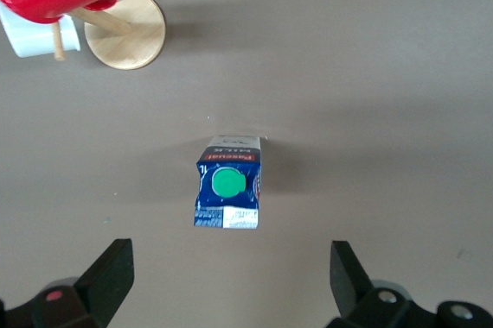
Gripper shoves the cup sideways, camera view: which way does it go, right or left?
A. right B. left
B.
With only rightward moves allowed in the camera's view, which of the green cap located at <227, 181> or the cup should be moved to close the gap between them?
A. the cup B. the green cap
A.
